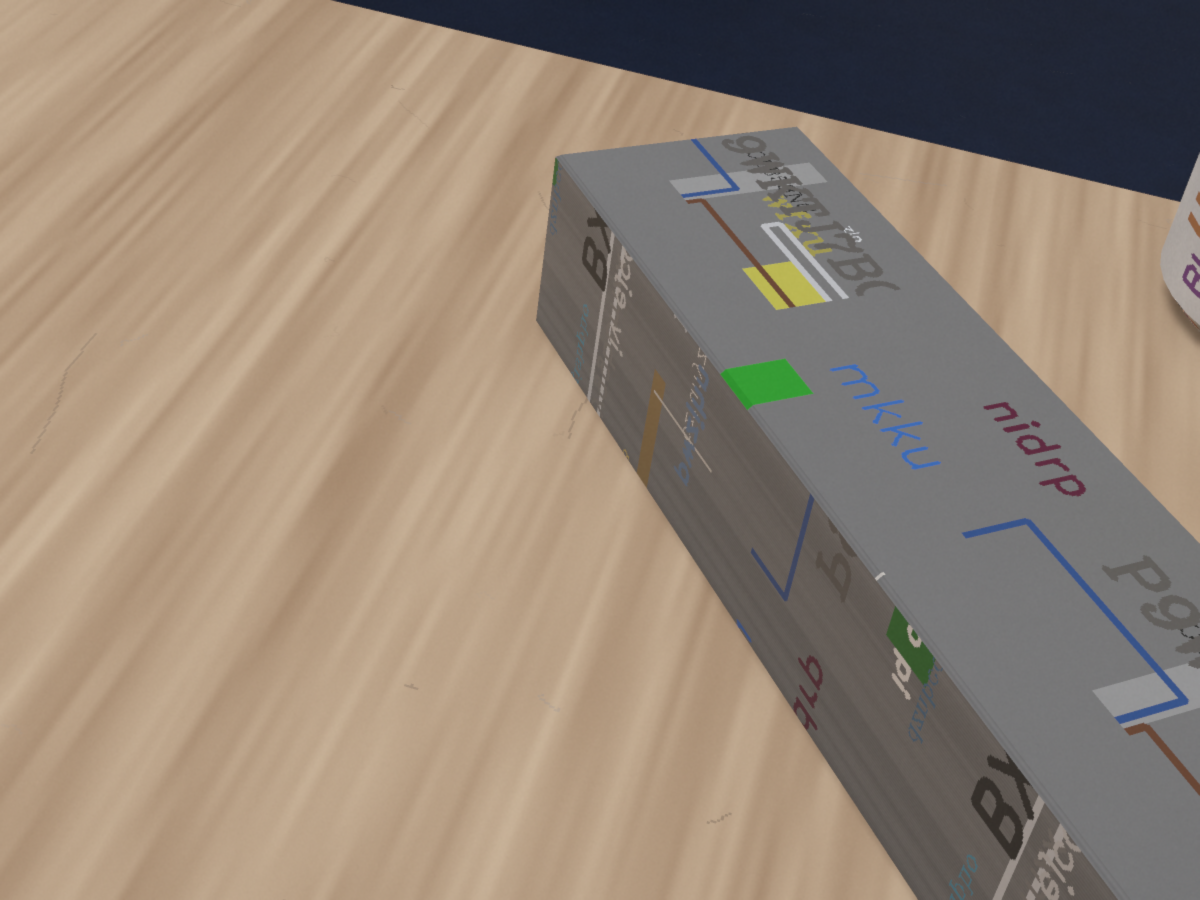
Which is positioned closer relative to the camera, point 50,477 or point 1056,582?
point 1056,582

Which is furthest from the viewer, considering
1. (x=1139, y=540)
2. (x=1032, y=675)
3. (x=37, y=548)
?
(x=37, y=548)

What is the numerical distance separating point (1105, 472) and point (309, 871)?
124mm

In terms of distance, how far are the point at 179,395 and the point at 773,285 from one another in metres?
0.103

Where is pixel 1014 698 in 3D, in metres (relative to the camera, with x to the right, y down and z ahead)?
(0.051, 0.030, 0.212)

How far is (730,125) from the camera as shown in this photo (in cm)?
39.1

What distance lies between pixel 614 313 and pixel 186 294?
0.274ft

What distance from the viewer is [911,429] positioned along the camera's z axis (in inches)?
9.88

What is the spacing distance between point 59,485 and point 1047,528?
0.152 m

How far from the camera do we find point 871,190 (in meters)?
0.376

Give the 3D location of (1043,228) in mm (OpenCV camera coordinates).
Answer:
(96, -48, 372)

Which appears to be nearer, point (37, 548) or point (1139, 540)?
point (1139, 540)

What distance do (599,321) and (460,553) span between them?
0.162 feet

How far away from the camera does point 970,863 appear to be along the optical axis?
217 millimetres

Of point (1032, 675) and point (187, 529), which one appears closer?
point (1032, 675)

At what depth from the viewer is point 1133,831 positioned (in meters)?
0.198

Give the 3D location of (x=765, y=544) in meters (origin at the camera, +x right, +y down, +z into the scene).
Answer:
(0.024, 0.014, 0.253)

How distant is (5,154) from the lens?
0.346 meters

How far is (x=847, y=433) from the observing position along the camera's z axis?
0.248 metres

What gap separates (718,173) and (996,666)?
0.117m

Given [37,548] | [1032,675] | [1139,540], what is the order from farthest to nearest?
[37,548] → [1139,540] → [1032,675]

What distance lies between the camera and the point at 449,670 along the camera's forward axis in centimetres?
25.4

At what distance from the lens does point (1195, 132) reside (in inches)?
81.07
